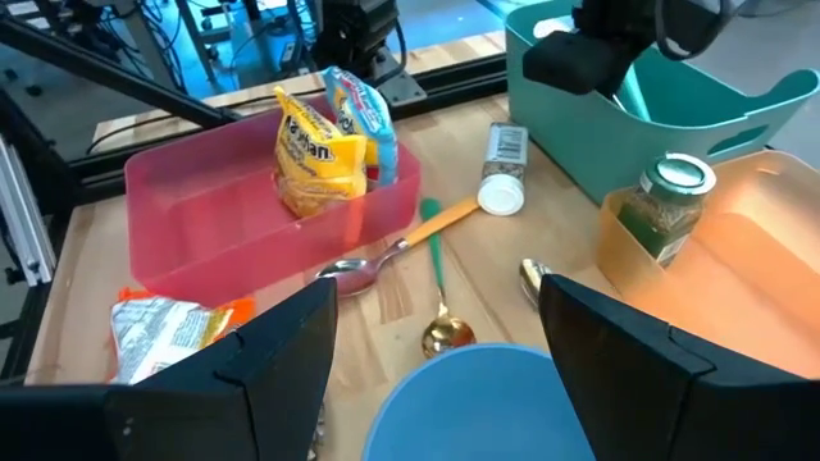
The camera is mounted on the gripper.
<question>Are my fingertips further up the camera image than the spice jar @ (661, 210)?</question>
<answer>No.</answer>
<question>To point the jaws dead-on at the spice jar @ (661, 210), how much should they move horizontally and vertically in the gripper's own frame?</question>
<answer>Right by 16.8 centimeters and down by 3.7 centimeters.</answer>
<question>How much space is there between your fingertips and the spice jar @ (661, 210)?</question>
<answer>25.2 centimeters.</answer>
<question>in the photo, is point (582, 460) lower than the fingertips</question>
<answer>Yes.</answer>
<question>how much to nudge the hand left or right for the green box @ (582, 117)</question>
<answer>Right by 15.0 centimeters.</answer>
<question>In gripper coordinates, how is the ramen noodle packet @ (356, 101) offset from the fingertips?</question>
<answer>Left by 5.9 centimeters, up by 2.8 centimeters and forward by 30.6 centimeters.</answer>
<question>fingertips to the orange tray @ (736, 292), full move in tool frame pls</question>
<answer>Right by 26.3 centimeters, down by 11.7 centimeters and forward by 20.9 centimeters.</answer>
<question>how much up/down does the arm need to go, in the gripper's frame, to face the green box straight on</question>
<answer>Up by 1.5 centimeters.</answer>
